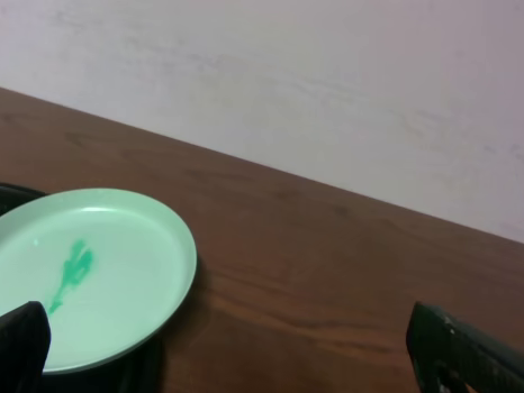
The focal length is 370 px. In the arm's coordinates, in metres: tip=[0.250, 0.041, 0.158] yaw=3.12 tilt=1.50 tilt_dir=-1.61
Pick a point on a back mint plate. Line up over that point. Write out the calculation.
Back mint plate: at (73, 282)
Spot straight below the gripper: below the picture
Gap right in the picture ≈ -0.092 m
Gap up in the picture ≈ 0.152 m
Picture right, in the arm's axes = (cos(yaw), sin(yaw)) = (cos(3.12), sin(3.12)) = (-1.000, 0.022)
Picture up, in the arm's axes = (-sin(yaw), cos(yaw)) = (-0.022, -1.000)
Move = gap right * picture right + gap up * picture up = -0.092 * (-1.000, 0.022) + 0.152 * (-0.022, -1.000) = (0.089, -0.154) m
Target = tip + move = (0.250, 0.041) + (0.089, -0.154) = (0.339, -0.113) m
Distance to move = sqrt(0.089^2 + (-0.154)^2) = 0.178 m
Already lined up (within 0.02 m)? 0.178 >= 0.02, so no
